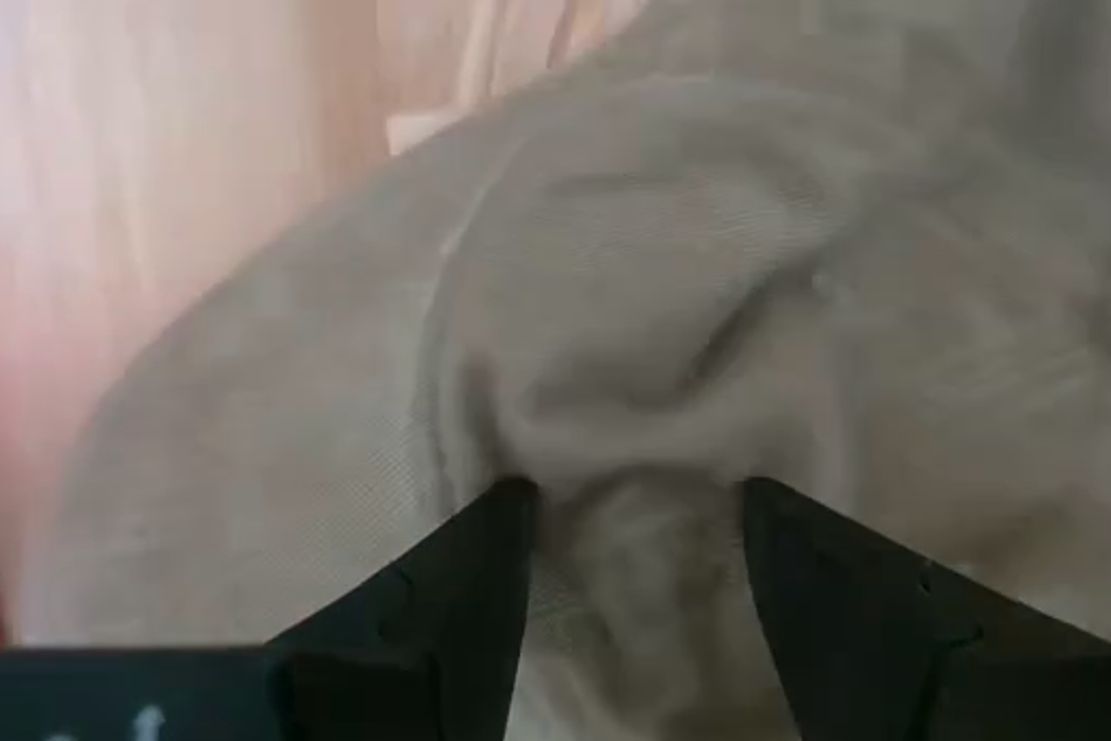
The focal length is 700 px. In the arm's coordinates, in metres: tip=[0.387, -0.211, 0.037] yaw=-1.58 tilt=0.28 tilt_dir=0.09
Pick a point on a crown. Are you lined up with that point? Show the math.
Crown: at (626, 503)
Going straight down, the gripper lands at: (637, 495)
Error right in the image ~ -0.002 m
Error up in the image ~ -0.002 m
Image right, in the arm's axes = (cos(yaw), sin(yaw)) = (cos(-1.58), sin(-1.58)) = (-0.009, -1.000)
Image up, in the arm's axes = (-sin(yaw), cos(yaw)) = (1.000, -0.009)
Move = error right * image right + error up * image up = -0.002 * (-0.009, -1.000) + (-0.002) * (1.000, -0.009) = (-0.002, 0.002) m
Target = tip + move = (0.387, -0.211) + (-0.002, 0.002) = (0.385, -0.209) m
Distance to move = sqrt((-0.002)**2 + 0.002**2) = 0.003 m
Lined up (within 0.02 m)? 0.003 < 0.02, so yes
